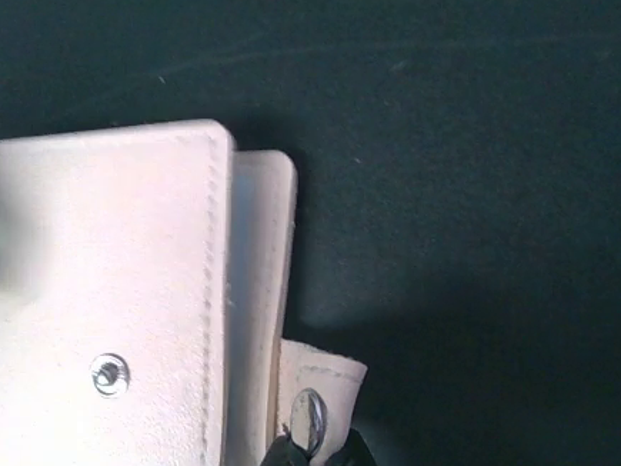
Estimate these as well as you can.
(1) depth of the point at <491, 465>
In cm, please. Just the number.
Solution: 10.8
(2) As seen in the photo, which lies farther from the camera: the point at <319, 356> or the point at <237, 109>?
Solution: point at <237, 109>
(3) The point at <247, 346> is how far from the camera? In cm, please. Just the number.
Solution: 11.4
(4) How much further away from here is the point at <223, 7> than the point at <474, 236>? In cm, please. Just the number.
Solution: 2.3
